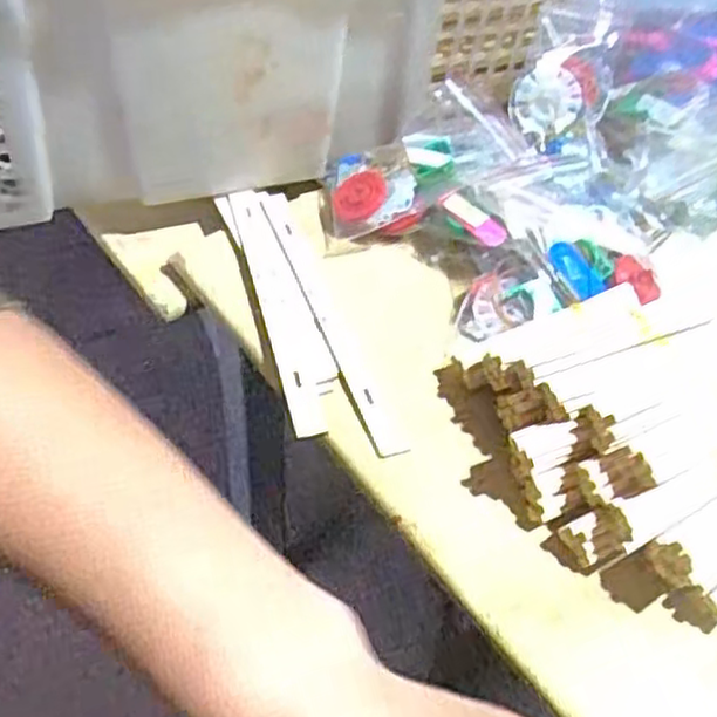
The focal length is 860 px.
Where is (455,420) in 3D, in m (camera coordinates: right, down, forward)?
(0.049, 0.031, 0.431)

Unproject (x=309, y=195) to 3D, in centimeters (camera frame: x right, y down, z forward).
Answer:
(-3.1, -10.4, 54.3)

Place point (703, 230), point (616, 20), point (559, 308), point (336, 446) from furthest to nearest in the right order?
point (616, 20), point (703, 230), point (559, 308), point (336, 446)

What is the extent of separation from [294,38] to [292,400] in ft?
0.630

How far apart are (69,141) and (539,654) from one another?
0.352 metres

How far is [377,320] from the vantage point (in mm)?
469

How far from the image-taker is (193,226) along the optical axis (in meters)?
0.529

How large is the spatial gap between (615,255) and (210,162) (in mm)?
237

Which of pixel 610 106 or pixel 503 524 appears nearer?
pixel 503 524

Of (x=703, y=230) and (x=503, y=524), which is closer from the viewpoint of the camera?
(x=503, y=524)

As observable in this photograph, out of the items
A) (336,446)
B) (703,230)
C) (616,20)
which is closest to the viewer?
(336,446)

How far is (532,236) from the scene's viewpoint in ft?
1.576

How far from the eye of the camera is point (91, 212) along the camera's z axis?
0.505 metres

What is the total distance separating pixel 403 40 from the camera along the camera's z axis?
1.596 feet

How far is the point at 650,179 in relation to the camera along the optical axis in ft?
1.653

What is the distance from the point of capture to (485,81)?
0.534 meters

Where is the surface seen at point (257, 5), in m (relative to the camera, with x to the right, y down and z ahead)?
(-0.051, -0.177, 0.429)

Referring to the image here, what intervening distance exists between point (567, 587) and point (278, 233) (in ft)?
0.861

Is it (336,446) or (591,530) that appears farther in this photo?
(336,446)

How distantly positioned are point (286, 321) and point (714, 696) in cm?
26.4

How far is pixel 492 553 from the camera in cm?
38.2

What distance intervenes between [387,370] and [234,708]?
22.7cm

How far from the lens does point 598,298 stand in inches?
17.54
